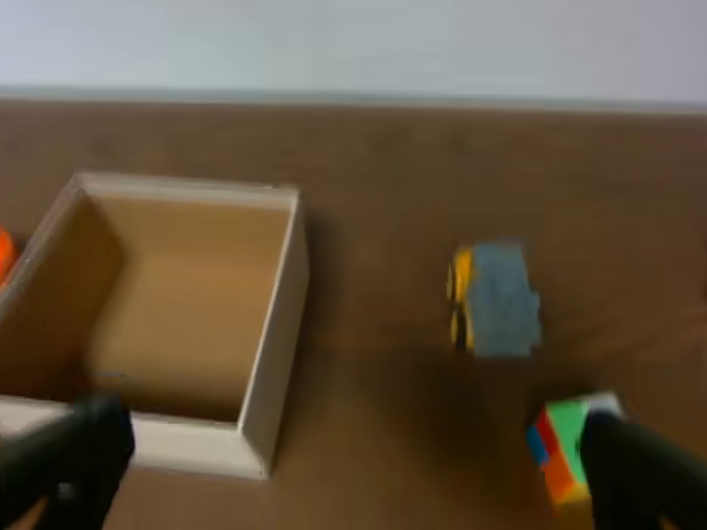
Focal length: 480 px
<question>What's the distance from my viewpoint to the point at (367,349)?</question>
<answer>The depth is 39.7 cm.</answer>
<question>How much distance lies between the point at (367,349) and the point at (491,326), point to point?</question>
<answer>Just about 10.4 cm.</answer>
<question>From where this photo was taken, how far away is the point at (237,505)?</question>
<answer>Close to 33.0 cm.</answer>
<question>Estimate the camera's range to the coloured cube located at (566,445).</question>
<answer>The depth is 30.5 cm.</answer>
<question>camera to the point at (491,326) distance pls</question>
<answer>Its depth is about 34.8 cm.</answer>
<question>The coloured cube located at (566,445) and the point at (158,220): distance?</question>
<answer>Somewhere around 35.1 cm.</answer>
